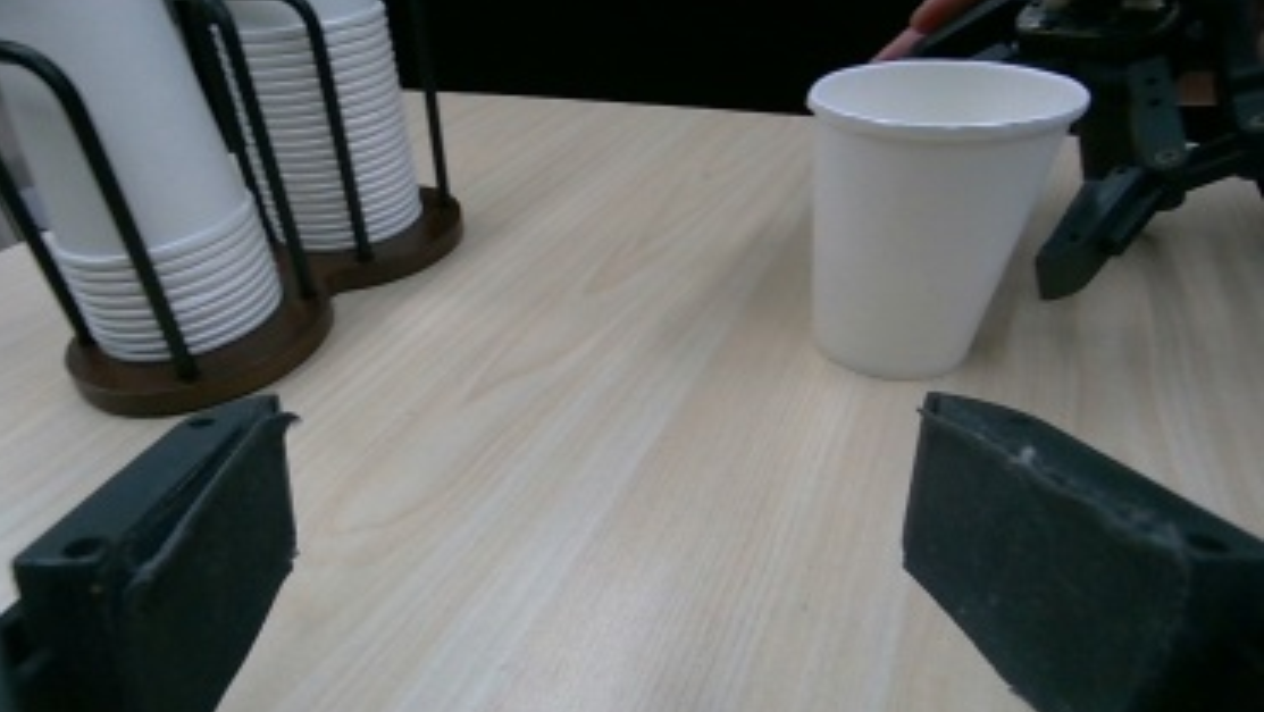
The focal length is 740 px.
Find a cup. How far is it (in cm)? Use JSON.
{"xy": [942, 131], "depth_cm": 20.6}
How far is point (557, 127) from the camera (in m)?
0.525
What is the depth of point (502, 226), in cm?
39.4
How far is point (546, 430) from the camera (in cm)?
25.3
